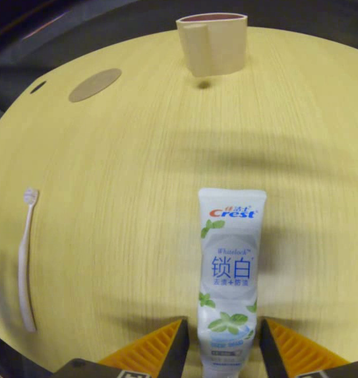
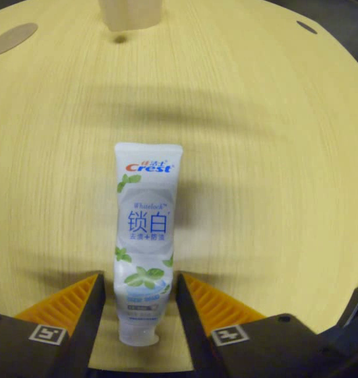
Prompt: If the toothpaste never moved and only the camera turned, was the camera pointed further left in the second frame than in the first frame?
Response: No

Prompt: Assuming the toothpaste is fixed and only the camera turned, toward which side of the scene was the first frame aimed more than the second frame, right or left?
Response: Left

